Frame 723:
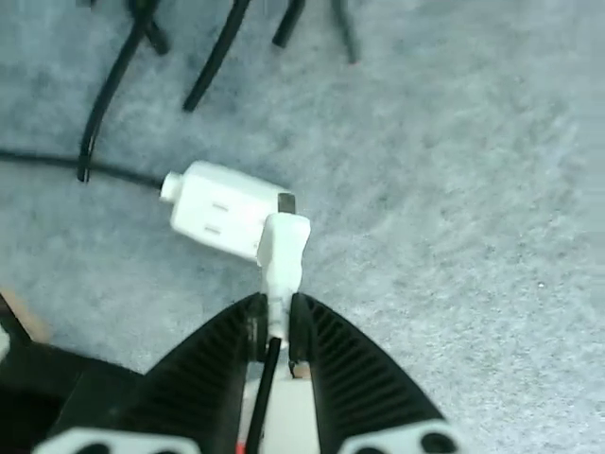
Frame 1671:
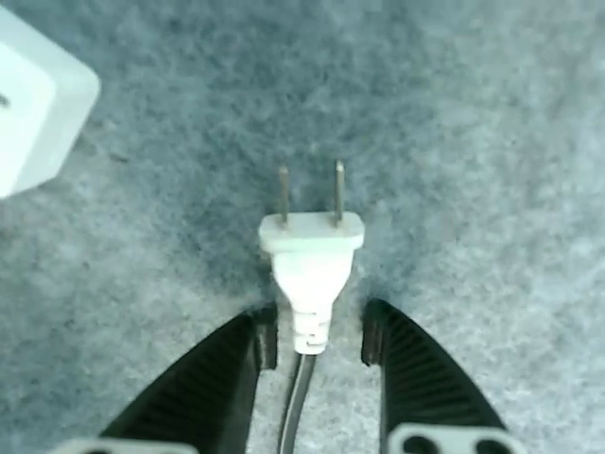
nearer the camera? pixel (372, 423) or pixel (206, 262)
Between pixel (206, 262) and pixel (372, 423), the nearer to the camera turns out to be pixel (206, 262).
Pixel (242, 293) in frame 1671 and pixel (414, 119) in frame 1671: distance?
The estimated distance from pixel (414, 119) in frame 1671 to pixel (242, 293) in frame 1671 is 56 millimeters.
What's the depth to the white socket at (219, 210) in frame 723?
The white socket at (219, 210) in frame 723 is at a depth of 178 millimeters.
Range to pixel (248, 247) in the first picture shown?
Seen from the camera, pixel (248, 247) in the first picture shown lies at a depth of 186 millimeters.
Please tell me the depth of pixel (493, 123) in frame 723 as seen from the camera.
Pixel (493, 123) in frame 723 lies at roughly 176 millimeters from the camera.
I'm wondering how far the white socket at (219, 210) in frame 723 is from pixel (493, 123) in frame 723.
Going straight from pixel (493, 123) in frame 723 to the white socket at (219, 210) in frame 723 covers 119 millimeters.
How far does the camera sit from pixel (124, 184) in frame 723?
The range from the camera to pixel (124, 184) in frame 723 is 192 millimeters.
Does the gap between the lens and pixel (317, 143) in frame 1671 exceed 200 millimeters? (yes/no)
No.
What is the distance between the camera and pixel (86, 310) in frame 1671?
The distance from the camera to pixel (86, 310) in frame 1671 is 109 millimeters.
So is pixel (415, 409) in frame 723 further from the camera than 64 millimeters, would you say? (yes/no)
Yes.
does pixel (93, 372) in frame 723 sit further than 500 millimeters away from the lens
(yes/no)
No.
